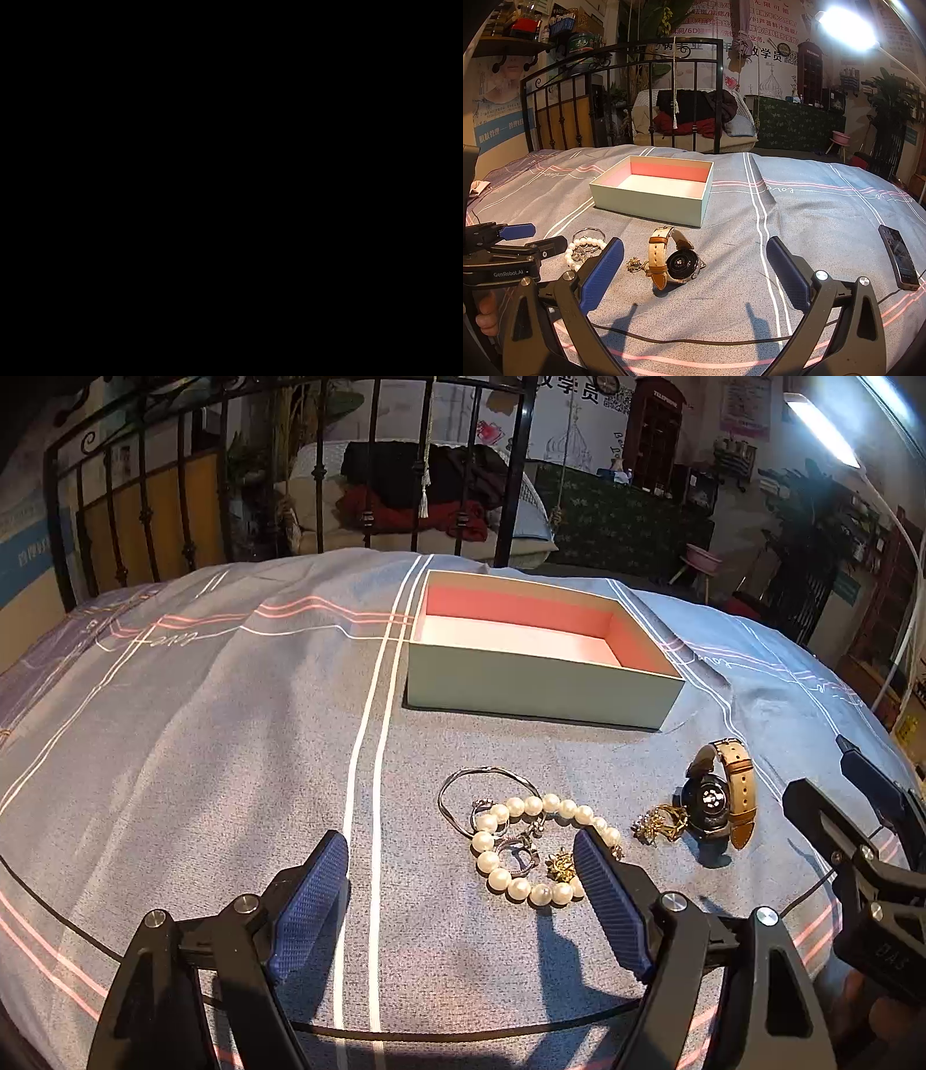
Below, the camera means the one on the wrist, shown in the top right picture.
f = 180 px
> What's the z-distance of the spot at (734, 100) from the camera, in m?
about 1.681 m
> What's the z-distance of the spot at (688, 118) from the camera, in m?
about 1.489 m
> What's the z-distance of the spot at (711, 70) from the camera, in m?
about 2.189 m
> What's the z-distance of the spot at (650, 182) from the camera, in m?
about 0.386 m
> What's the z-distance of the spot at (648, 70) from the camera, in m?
about 1.753 m
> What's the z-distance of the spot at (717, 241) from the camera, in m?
about 0.223 m
